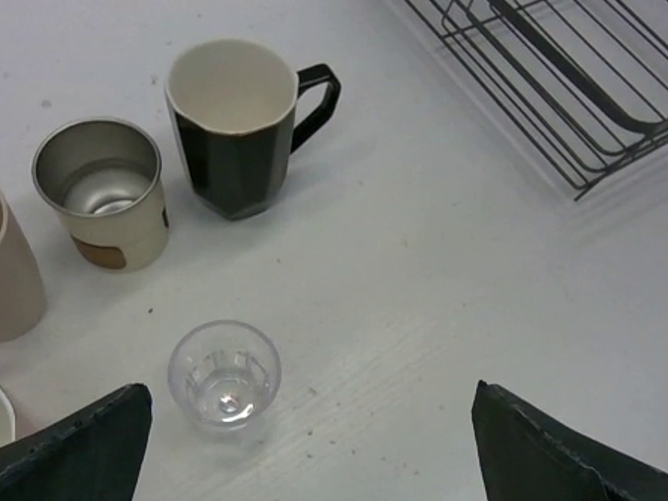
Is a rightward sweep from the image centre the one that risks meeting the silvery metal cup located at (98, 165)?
no
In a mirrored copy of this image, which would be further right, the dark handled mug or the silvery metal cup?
the silvery metal cup
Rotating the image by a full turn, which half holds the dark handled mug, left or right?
left
